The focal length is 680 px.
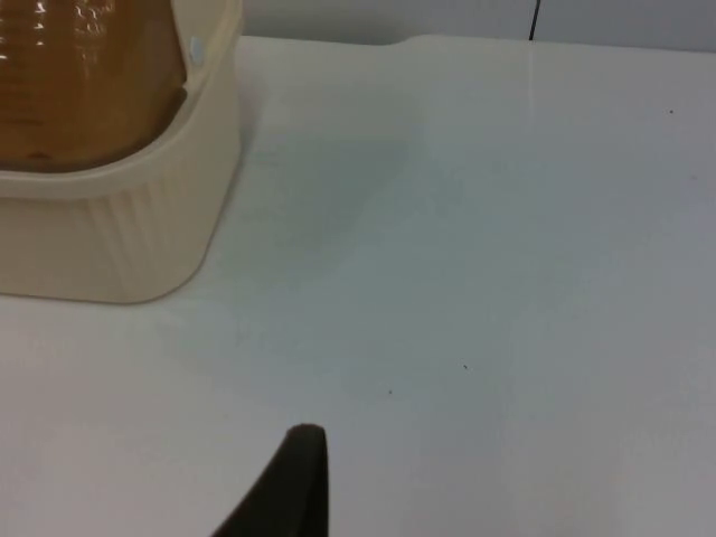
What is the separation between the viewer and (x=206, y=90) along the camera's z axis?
45.7 cm

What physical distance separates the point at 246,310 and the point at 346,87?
0.953ft

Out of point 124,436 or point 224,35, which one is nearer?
point 124,436

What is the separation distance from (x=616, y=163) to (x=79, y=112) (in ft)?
1.461

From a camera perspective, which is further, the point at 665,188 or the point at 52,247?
the point at 665,188

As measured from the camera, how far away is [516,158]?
0.615 m

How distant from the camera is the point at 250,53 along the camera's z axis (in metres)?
0.725

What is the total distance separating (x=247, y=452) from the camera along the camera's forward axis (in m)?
0.433

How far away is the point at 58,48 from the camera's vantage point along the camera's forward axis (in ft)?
1.232

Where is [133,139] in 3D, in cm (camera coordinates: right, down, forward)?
(-13.4, -9.0, 41.3)

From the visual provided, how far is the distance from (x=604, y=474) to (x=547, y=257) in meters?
0.180

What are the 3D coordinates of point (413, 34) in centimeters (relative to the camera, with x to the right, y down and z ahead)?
(6.2, -27.8, 75.1)

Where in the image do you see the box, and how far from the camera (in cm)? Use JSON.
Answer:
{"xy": [111, 235], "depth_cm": 44.0}

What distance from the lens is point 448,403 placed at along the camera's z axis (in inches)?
17.93

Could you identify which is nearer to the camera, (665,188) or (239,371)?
(239,371)

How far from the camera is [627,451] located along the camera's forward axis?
0.433 metres

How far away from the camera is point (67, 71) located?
37.9cm

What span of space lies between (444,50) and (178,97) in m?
0.374
